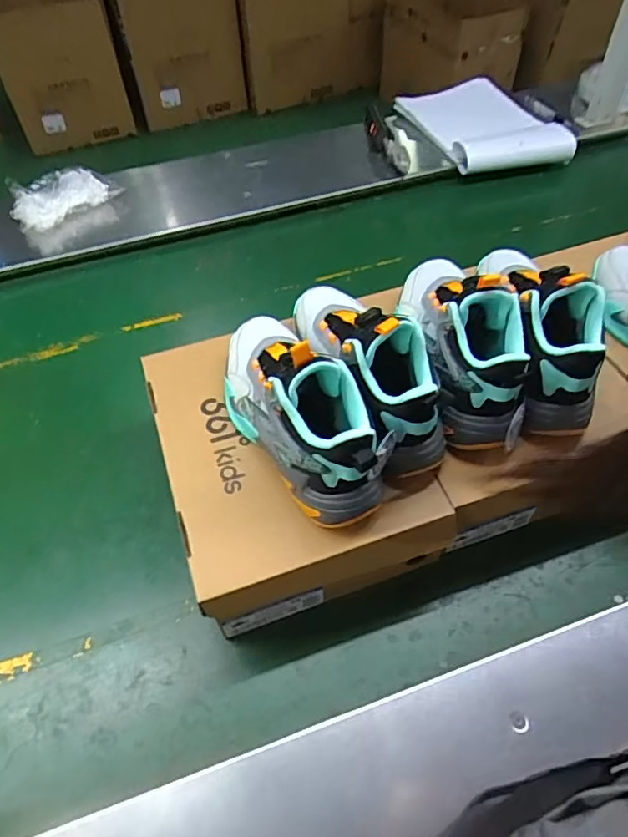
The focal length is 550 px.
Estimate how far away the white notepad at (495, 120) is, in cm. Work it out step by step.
Edge pixels: (394, 100), (575, 152)
Real size parallel to the image plane: about 40.0 cm
Size in pixels = sqrt((575 - 394)^2 + (152 - 100)^2) = 188 px
Depth = focal length * real size / size in pixels = 550 * 40.0 / 188 = 117.0 cm
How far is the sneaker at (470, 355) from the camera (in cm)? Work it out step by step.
Edge pixels: (434, 258), (508, 452)
Real size parallel to the image plane: about 21.5 cm
Size in pixels = sqrt((508 - 434)^2 + (452 - 258)^2) = 208 px
Depth = focal length * real size / size in pixels = 550 * 21.5 / 208 = 56.9 cm
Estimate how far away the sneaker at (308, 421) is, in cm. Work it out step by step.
Edge pixels: (235, 331), (379, 505)
Real size parallel to the image plane: about 21.5 cm
Size in pixels = sqrt((379 - 235)^2 + (505 - 331)^2) = 226 px
Depth = focal length * real size / size in pixels = 550 * 21.5 / 226 = 52.3 cm
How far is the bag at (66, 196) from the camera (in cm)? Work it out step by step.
Edge pixels: (10, 216), (122, 188)
Real size parallel to the image plane: about 20.9 cm
Size in pixels = sqrt((122 - 10)^2 + (216 - 188)^2) = 115 px
Depth = focal length * real size / size in pixels = 550 * 20.9 / 115 = 100.0 cm
